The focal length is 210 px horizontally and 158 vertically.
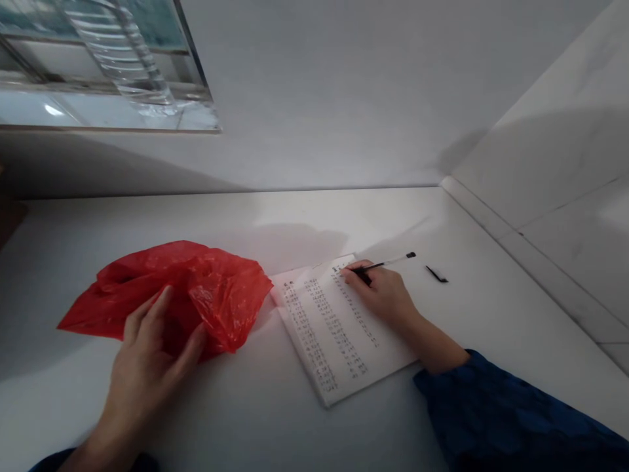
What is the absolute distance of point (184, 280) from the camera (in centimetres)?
27.3

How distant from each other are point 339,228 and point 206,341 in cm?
30.7

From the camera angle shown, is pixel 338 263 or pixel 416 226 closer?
pixel 338 263

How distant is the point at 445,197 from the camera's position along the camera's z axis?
53.6 centimetres

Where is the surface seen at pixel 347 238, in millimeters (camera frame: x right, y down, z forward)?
(66, 7, 402)

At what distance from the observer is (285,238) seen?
0.39 meters

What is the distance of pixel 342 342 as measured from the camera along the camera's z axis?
27.3 centimetres

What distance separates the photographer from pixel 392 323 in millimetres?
267

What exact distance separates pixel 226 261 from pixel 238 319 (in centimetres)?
8.7

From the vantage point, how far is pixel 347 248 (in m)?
0.38

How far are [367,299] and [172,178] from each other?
430 millimetres

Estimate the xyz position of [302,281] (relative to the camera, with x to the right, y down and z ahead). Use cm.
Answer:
(-1.8, 9.5, 32.6)

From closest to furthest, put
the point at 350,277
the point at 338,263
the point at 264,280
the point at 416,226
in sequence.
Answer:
the point at 264,280 → the point at 350,277 → the point at 338,263 → the point at 416,226

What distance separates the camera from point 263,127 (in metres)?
0.34

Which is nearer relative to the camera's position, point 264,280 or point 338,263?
point 264,280

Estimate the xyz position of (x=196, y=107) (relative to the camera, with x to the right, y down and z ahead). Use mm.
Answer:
(-200, -290, 365)

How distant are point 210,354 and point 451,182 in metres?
0.67

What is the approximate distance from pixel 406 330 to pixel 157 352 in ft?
0.90

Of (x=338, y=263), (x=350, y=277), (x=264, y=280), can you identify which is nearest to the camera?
(x=264, y=280)

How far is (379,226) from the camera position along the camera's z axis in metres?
0.43

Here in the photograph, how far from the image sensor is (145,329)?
0.22 metres

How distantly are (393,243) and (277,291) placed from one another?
0.24 metres
